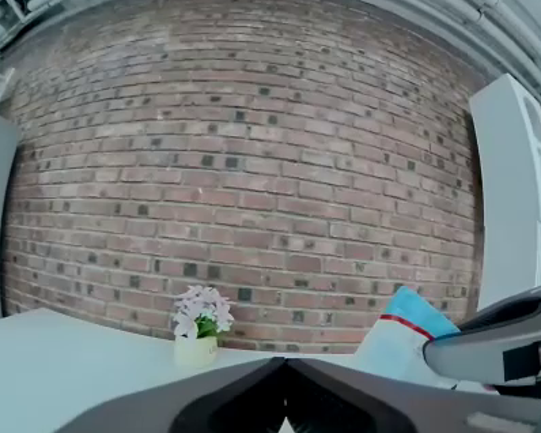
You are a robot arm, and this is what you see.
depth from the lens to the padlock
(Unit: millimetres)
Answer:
I don't see a padlock.
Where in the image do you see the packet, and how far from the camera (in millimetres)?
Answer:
(405, 331), 110 millimetres
